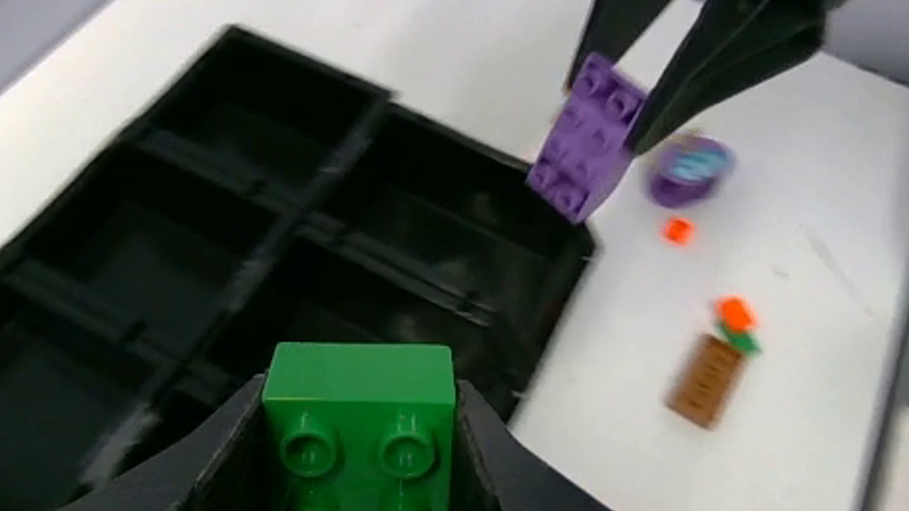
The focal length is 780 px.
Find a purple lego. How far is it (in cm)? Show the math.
Position in the image: (589, 136)
Opposite edges: (557, 211), (624, 77)
Size in the image = √((624 − 557)² + (211 − 77)²) = 150 px
Physical size ≈ 6.1 cm
Distance from the camera = focal length × physical size ÷ size in the image = 780 × 6.1 ÷ 150 = 31.7 cm
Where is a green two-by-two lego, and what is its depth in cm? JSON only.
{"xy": [359, 446], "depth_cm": 12.9}
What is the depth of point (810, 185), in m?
0.640
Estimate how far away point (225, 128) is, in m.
0.613
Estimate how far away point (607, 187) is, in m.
0.322
